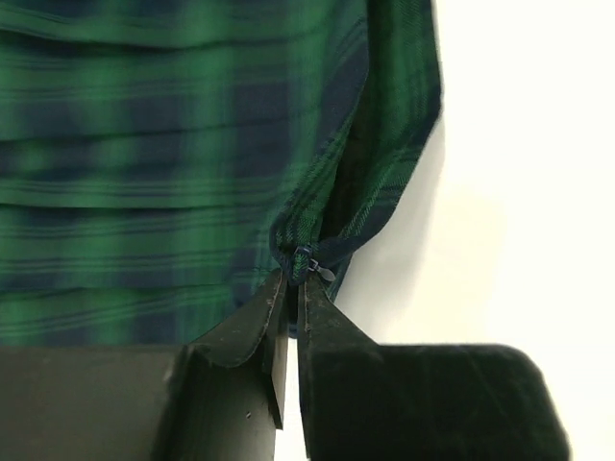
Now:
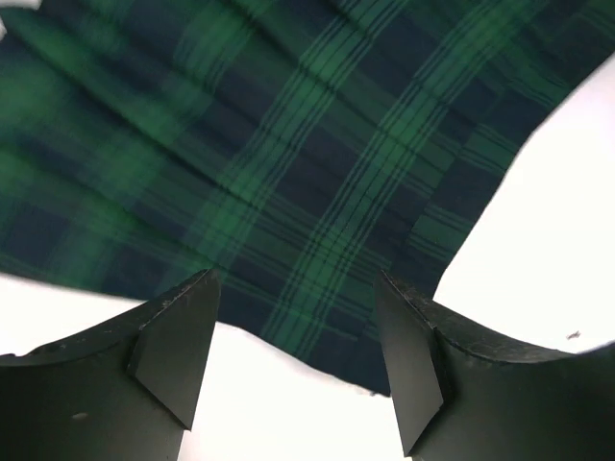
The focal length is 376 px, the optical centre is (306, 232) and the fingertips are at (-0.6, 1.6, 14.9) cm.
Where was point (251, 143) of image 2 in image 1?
[182, 150]
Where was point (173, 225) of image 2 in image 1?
[164, 275]
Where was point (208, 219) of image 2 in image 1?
[184, 248]
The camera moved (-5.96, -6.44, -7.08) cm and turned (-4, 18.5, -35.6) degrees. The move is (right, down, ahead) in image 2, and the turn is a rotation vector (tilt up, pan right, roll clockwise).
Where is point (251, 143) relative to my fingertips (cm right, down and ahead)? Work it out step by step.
In image 1: (182, 150)
Lens distortion: small
Without the rotation = (182, 150) rotated by (4, -18.5, 35.6) degrees = (128, 1)
Parallax in y = 1 − 143 = -142 px
Pixels from centre = 1 − 232 = -231 px
Depth = (focal length × move down − pixels from centre × move ahead) / parallax = (376 × (-6.44) − (-231) × (-7.08)) / (-142) = (-2421.44 − 1635.48) / (-142) = -4056.92 / (-142) = 28.6 cm
Right of the camera = (x − centre x) × depth / focal length = (251 − 306) × 28.6 / 376 = -4.2 cm
Down from the camera = (y − centre y) × depth / focal length = (143 − 232) × 28.6 / 376 = -6.8 cm
From the fingertips = (right, down, depth) − fingertips = (-4.2, -6.8, 28.6) − (-0.6, 1.6, 14.9) = (-3.6, -8.4, 13.7) cm
Would closing now pinch that exact spot? no
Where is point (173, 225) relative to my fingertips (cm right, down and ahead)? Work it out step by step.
In image 1: (164, 275)
Lens distortion: small
Without the rotation = (164, 275) rotated by (4, -18.5, 35.6) degrees = (18, 105)
Parallax in x = 18 − 173 = -155 px
Pixels from centre = 18 − 306 = -288 px
Depth = (focal length × move right − pixels from centre × move ahead) / parallax = (376 × (-5.96) − (-288) × (-7.08)) / (-155) = (-2240.96 − 2039.04) / (-155) = -4280 / (-155) = 27.6 cm
Right of the camera = (x − centre x) × depth / focal length = (173 − 306) × 27.6 / 376 = -9.8 cm
Down from the camera = (y − centre y) × depth / focal length = (225 − 232) × 27.6 / 376 = -0.5 cm
From the fingertips = (right, down, depth) − fingertips = (-9.8, -0.5, 27.6) − (-0.6, 1.6, 14.9) = (-9.2, -2.1, 12.7) cm
Would closing now pinch that exact spot? no
